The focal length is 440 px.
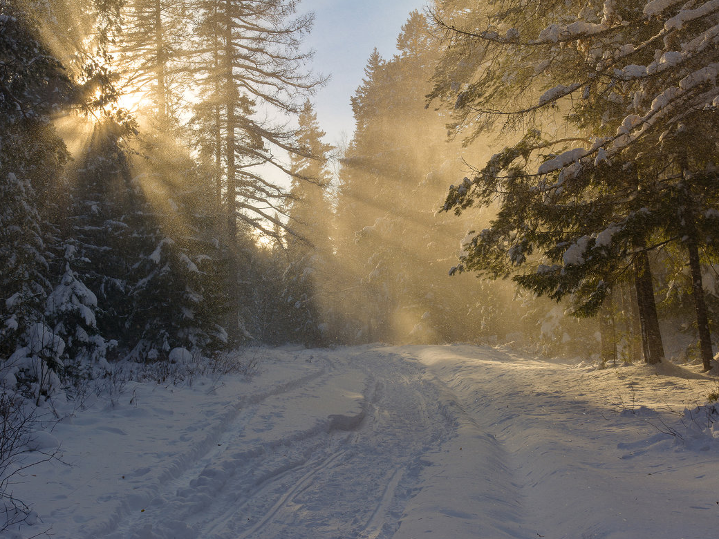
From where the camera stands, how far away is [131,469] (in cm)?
546

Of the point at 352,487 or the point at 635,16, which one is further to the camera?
the point at 635,16

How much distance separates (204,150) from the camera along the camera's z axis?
19.9 meters

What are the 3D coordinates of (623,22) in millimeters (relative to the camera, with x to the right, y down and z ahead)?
(4645, -4346, 7555)

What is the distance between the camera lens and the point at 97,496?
15.5 ft

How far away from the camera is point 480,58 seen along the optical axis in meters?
11.9

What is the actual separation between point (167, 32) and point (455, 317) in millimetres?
23283

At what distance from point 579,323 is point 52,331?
18601 millimetres

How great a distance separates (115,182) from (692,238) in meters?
15.6

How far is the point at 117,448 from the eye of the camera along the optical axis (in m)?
6.02

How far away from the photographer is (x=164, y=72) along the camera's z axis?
19626mm

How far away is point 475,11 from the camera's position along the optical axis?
1580 cm

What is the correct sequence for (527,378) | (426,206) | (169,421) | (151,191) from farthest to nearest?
(426,206) > (151,191) > (527,378) > (169,421)

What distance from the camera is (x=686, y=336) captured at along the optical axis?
17536 mm

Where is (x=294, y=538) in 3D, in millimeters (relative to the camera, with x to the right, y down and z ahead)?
(-615, 2593, 4290)

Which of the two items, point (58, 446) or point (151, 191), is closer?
point (58, 446)

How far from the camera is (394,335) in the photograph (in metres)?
34.9

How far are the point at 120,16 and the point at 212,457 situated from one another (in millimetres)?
11055

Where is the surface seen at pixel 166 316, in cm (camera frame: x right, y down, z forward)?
(-613, 151, 1438)

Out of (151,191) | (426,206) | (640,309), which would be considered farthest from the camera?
(426,206)

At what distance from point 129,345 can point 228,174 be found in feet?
28.1

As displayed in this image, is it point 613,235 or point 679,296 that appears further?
point 679,296

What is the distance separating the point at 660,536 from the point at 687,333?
14761mm
